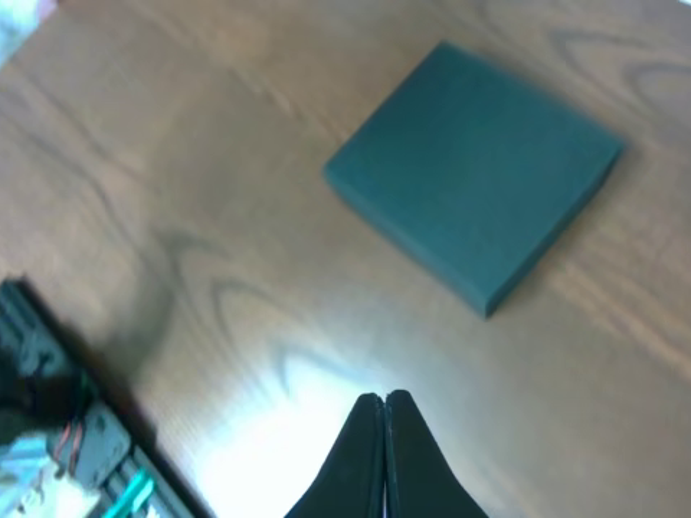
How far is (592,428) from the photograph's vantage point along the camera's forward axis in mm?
394

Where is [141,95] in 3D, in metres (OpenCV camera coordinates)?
(-0.288, -0.232, 0.680)

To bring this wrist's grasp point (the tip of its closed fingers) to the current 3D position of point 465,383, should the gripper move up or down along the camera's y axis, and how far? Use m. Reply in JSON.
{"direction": "down", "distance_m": 0.084}

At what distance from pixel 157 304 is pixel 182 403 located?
0.123m

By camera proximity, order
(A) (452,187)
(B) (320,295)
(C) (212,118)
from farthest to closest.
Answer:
(C) (212,118), (B) (320,295), (A) (452,187)

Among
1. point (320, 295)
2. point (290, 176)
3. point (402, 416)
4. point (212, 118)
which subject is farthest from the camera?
point (212, 118)

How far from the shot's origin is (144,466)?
19.39 inches

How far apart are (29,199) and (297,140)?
1.336 feet

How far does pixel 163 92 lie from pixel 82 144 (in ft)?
0.456

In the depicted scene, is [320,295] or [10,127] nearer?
[320,295]

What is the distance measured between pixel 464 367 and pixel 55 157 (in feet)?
2.099

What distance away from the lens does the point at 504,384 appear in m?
0.426

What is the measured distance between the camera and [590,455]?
38.9 centimetres

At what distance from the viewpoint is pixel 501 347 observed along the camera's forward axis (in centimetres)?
43.6

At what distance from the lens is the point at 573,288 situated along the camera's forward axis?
0.432 metres

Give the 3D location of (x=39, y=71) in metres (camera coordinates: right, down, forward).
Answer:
(-0.483, -0.298, 0.767)

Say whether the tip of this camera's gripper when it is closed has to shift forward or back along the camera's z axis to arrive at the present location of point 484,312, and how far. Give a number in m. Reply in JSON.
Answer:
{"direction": "forward", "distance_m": 0.300}

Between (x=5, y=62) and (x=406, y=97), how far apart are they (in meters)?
0.732

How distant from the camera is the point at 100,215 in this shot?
0.638 metres

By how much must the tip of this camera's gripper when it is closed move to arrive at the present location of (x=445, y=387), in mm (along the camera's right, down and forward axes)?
(90, 89, 347)

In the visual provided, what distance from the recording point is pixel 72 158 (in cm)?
68.5

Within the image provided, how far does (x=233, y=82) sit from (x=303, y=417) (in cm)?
44.1

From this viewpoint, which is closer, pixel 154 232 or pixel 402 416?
pixel 402 416

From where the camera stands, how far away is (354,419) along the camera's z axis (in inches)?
3.10

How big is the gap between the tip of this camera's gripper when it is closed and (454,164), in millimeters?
355

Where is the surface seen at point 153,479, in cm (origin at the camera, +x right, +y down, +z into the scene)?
(-19.4, 22.4, 48.5)

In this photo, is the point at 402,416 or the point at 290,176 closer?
the point at 402,416
